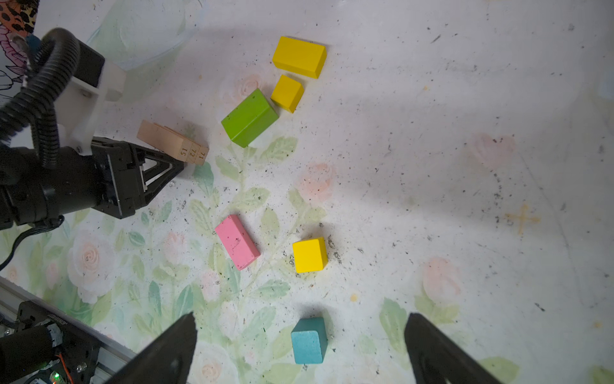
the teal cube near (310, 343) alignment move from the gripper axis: Right: 11 millimeters / down: 127 millimeters
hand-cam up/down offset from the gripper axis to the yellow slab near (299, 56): Up: 118 millimeters
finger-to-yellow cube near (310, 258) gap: 128 millimeters
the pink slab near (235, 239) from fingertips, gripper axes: Left: 79 millimeters / down: 69 millimeters / forward: 157 millimeters
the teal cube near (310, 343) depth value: 216 millimeters
